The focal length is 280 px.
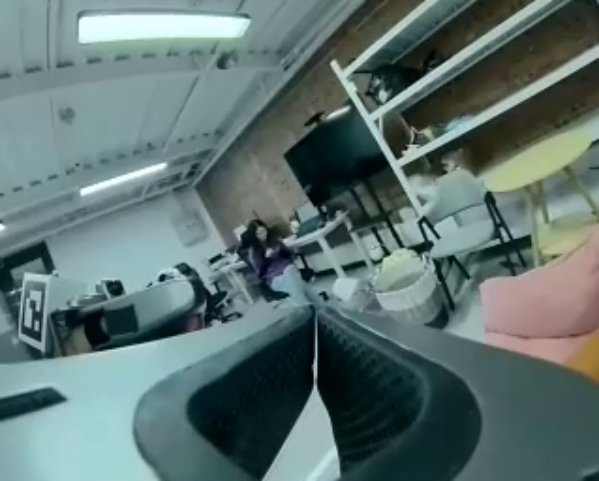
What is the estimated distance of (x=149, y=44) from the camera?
6.299ft

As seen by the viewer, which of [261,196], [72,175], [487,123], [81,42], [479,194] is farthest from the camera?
[261,196]

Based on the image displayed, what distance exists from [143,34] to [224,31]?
2.079 feet

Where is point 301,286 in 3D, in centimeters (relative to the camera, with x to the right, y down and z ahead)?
(1.6, 43.9, 275.8)

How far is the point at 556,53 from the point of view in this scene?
1382 millimetres

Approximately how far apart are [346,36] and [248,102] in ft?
6.241

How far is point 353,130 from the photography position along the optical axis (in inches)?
97.50

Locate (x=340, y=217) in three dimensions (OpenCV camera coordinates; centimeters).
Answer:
(48.3, -26.8, 332.1)

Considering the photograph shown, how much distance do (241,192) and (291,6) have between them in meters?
3.228

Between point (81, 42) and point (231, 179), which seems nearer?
point (81, 42)

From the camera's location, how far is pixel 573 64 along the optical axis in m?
1.020

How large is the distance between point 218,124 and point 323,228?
2.729 meters

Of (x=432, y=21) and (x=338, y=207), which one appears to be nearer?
(x=432, y=21)

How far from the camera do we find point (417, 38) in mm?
1935

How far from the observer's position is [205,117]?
3.906 meters

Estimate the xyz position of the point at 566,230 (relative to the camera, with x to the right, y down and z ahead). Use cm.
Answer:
(143.3, 2.4, 119.7)

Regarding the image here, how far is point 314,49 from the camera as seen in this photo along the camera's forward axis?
2674 mm

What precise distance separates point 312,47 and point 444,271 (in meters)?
2.635

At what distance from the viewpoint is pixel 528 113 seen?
5.807 ft

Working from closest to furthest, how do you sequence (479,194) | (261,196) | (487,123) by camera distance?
(479,194) → (487,123) → (261,196)

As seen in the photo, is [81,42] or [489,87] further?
[489,87]

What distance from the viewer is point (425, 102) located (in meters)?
2.300

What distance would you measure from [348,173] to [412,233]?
41.20 inches
